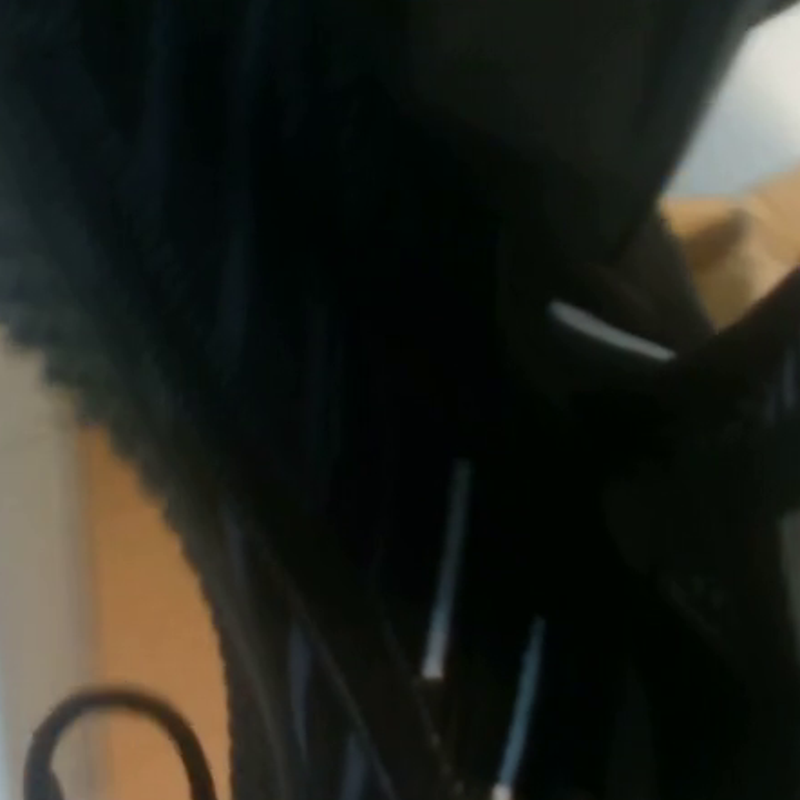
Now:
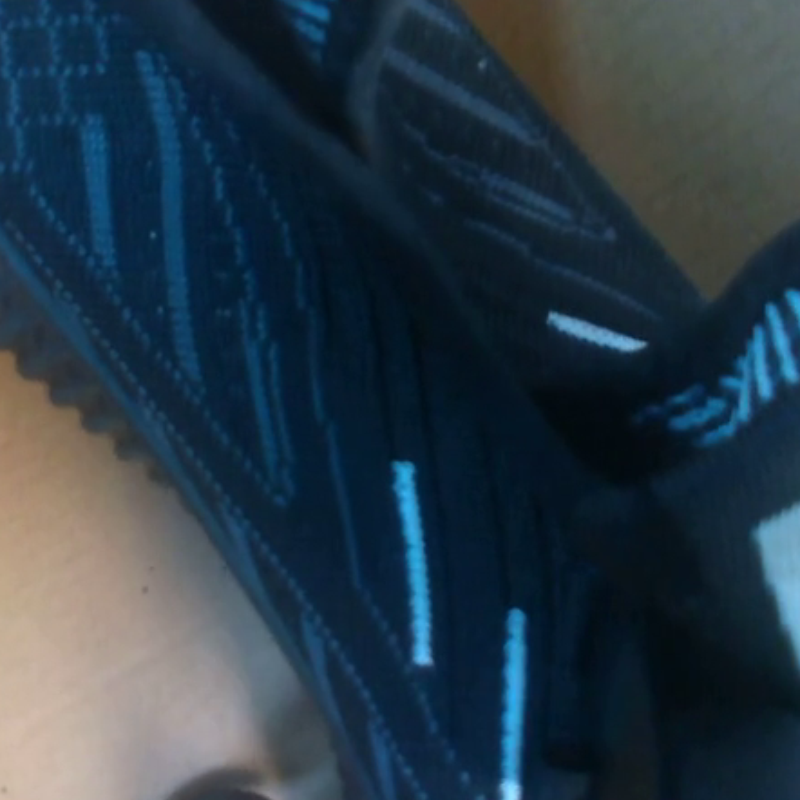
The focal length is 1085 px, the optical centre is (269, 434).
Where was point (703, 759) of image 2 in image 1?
on the gripper
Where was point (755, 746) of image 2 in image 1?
on the gripper
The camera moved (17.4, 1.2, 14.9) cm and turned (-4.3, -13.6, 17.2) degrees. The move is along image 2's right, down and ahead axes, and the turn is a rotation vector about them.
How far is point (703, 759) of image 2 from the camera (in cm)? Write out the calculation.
Match in image 1: it moves with the camera, so can't triangulate
Estimated depth ~ 8.0 cm
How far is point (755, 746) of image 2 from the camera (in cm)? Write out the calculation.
Match in image 1: it moves with the camera, so can't triangulate
Estimated depth ~ 8.3 cm
